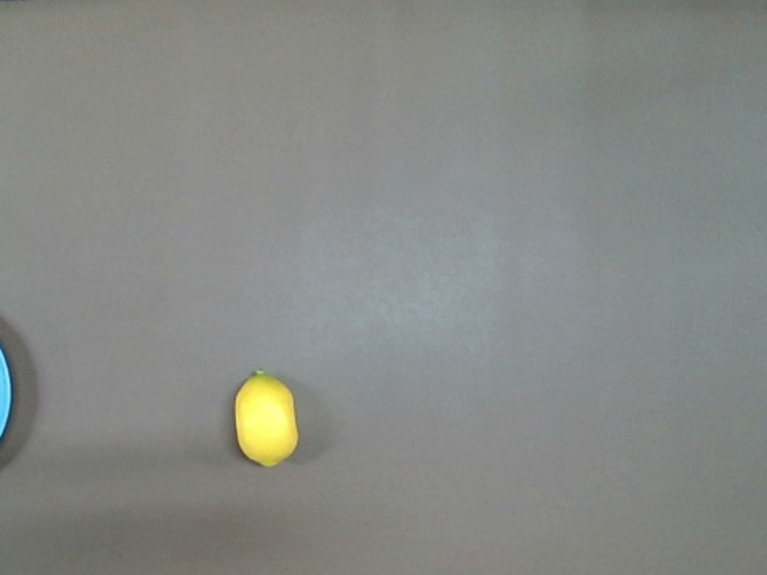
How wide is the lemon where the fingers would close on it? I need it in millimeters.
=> 55 mm
